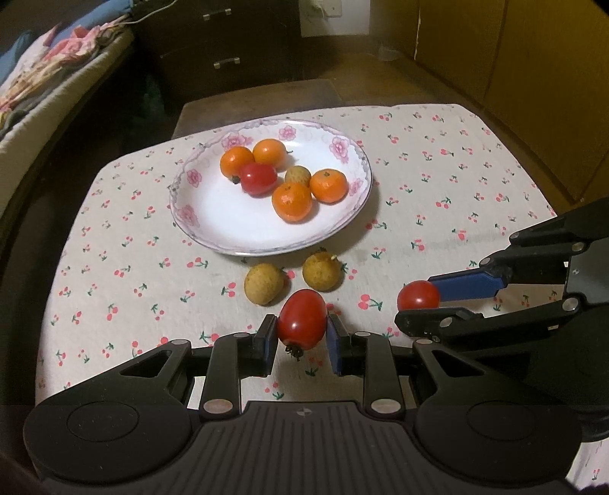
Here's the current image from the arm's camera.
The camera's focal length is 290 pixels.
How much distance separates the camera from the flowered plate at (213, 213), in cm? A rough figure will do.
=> 26cm.
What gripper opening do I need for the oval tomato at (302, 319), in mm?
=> 33mm.
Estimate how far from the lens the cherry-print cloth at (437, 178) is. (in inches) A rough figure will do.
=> 11in.
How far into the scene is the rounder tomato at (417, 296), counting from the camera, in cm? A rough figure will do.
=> 16cm.
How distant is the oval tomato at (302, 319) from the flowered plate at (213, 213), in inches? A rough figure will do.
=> 6in.
